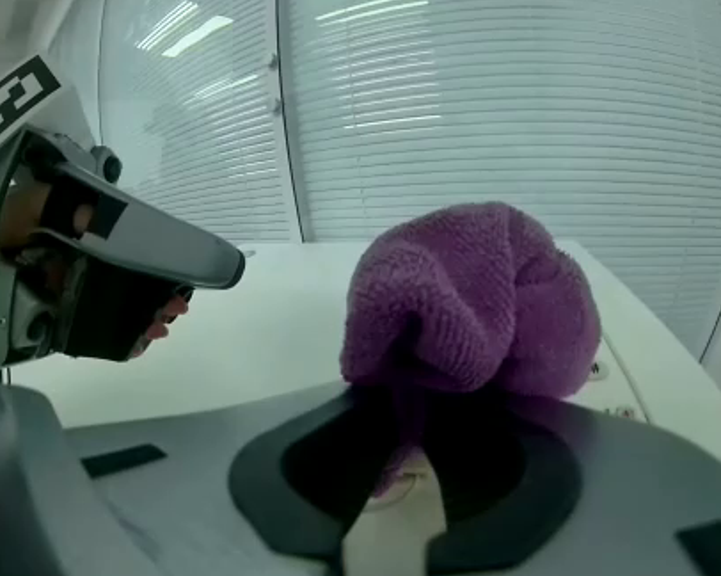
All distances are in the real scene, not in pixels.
the point at (491, 191) to the point at (187, 328) straight line - 56.7 centimeters
farther object (the point at (258, 200) | the point at (187, 328)) - The point at (258, 200)
line length the point at (215, 166) to the point at (606, 258) - 101.4 centimeters
the point at (491, 191) z distance from camera - 46.3 centimeters
